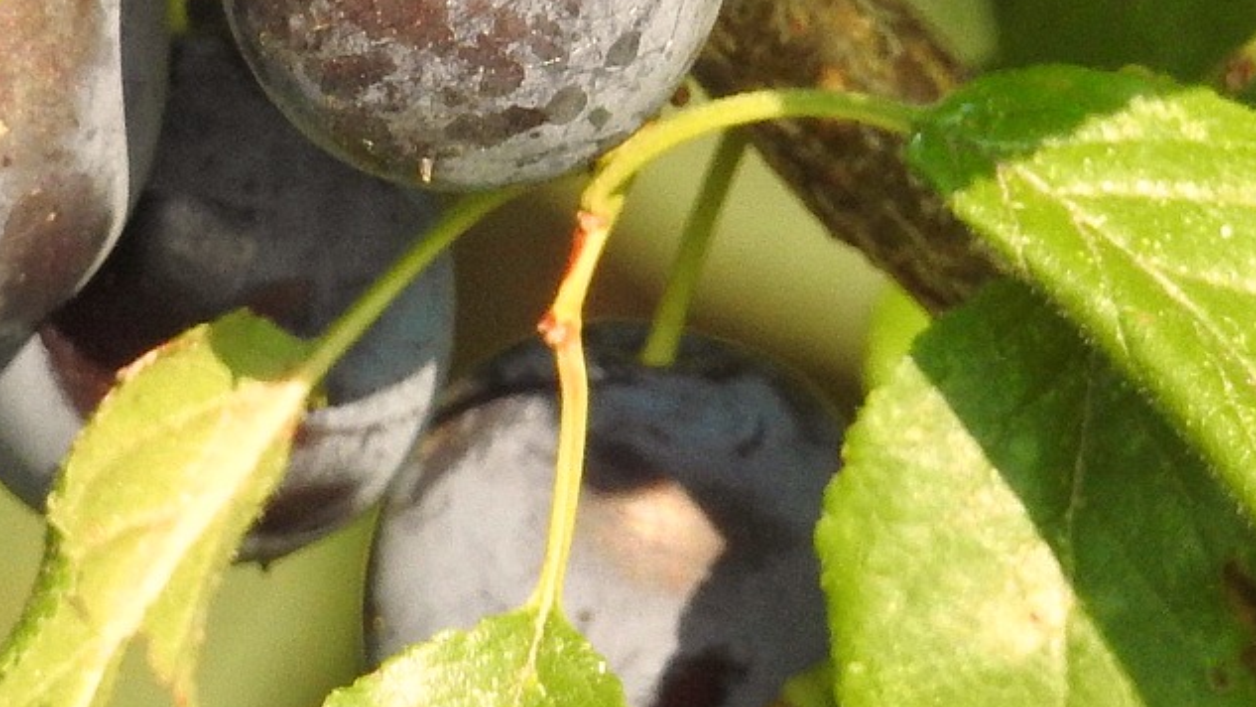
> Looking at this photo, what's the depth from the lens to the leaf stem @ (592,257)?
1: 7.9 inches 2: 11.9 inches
1: 7.9 inches
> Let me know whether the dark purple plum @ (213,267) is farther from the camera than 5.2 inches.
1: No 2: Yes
2: Yes
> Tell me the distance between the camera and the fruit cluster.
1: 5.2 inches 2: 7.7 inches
2: 7.7 inches
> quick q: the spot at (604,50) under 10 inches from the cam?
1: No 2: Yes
2: Yes
